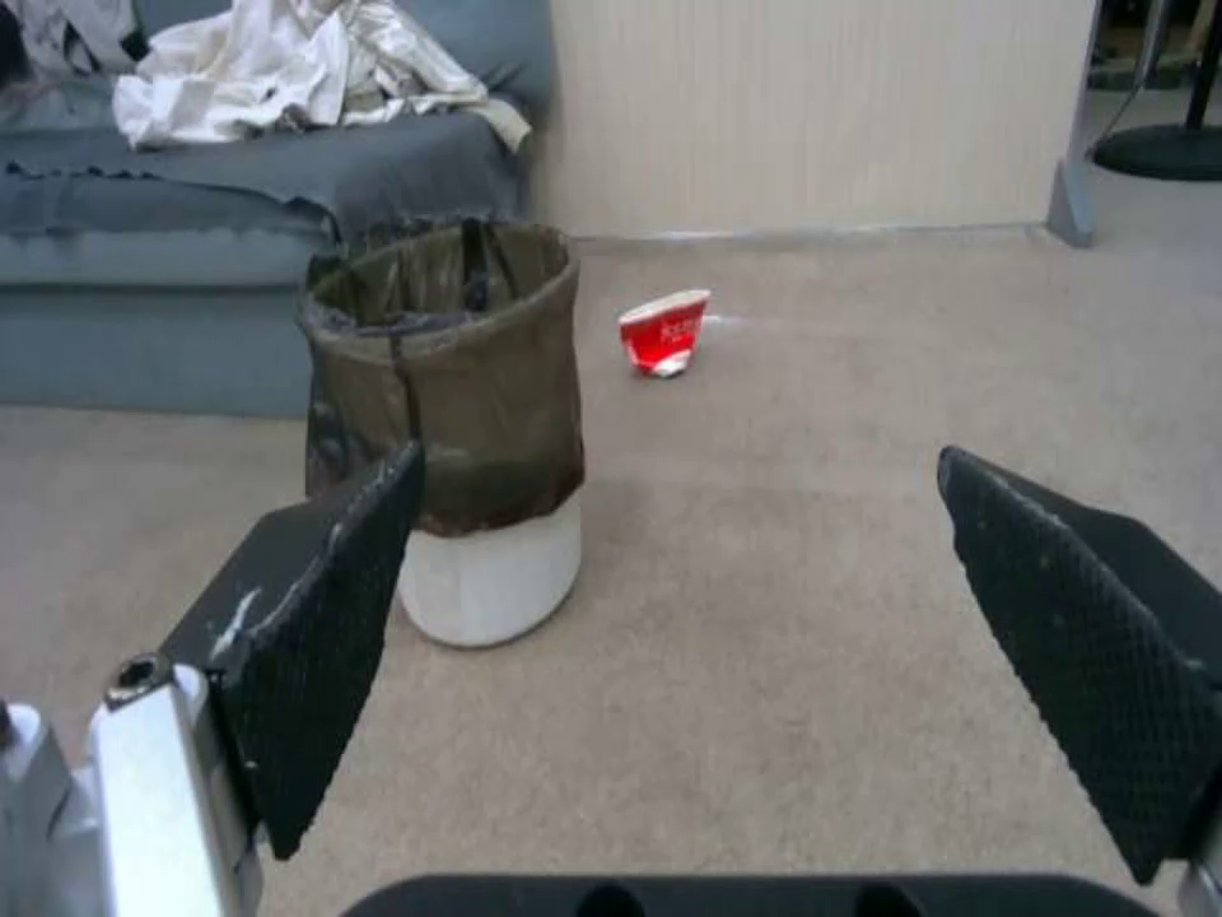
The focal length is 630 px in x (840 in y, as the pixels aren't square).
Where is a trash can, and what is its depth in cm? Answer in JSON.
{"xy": [439, 326], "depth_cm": 44.9}
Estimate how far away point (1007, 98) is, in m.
1.25
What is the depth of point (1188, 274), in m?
1.07
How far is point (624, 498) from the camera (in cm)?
73.7
